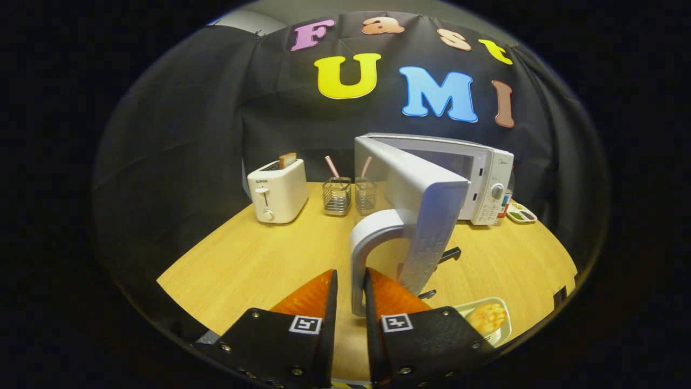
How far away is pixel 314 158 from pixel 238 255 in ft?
2.036

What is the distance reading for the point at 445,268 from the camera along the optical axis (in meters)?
0.292

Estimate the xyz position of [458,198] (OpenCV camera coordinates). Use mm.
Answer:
(62, -2, 88)

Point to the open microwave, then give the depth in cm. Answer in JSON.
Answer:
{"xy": [475, 172], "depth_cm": 35.9}

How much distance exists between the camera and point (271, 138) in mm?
797

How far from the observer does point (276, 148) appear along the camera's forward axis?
821mm

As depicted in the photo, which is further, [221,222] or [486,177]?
[221,222]

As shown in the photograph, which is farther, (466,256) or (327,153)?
(327,153)

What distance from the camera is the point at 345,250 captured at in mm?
373

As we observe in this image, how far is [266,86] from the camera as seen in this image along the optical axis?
2.184ft

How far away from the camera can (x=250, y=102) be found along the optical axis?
71.2 centimetres

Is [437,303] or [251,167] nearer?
[437,303]

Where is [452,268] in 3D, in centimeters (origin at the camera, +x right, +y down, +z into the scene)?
(20.4, 15.4, 28.7)

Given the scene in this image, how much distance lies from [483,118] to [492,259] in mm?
701

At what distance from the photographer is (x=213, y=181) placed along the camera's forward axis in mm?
686

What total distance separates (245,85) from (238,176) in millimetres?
627

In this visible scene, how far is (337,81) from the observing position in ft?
2.066

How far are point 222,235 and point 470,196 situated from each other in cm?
71.2
